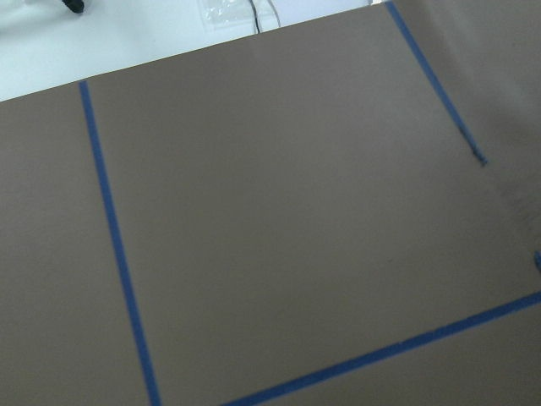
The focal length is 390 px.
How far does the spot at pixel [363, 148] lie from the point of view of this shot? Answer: Approximately 0.450 m.
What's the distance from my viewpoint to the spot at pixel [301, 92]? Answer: Approximately 0.473 m.
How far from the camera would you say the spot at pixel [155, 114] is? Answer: Approximately 0.476 m.
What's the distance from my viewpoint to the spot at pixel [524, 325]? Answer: Approximately 0.392 m.
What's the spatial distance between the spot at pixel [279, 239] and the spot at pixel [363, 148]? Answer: Approximately 0.143 m.
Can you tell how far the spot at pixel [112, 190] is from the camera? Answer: Approximately 0.453 m.
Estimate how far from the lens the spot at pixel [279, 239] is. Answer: Approximately 0.430 m.
